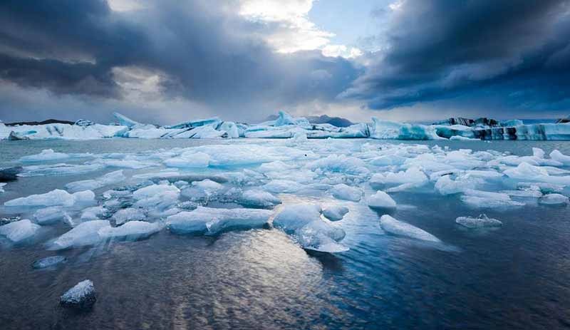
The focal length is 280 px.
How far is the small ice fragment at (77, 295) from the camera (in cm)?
246.5
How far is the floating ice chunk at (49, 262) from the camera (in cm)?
313.1
